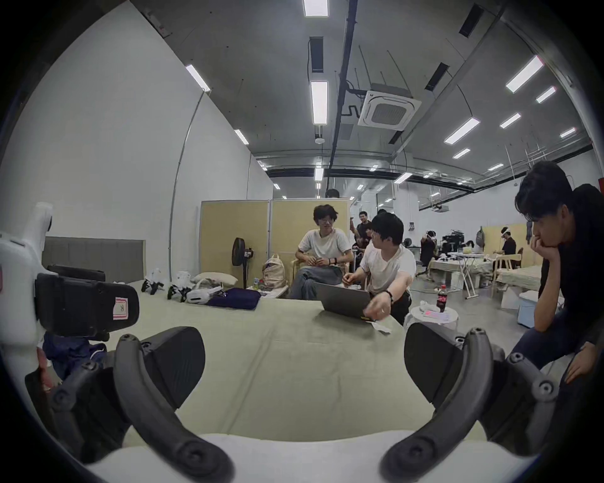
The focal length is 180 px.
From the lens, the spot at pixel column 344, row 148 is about seven hundred fourteen centimetres away.
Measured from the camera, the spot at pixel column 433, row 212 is six hundred ninety-three centimetres away.
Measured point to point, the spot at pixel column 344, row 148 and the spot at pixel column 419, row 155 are three hundred thirty-seven centimetres apart.
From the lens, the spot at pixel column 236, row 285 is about two hundred eighteen centimetres away.
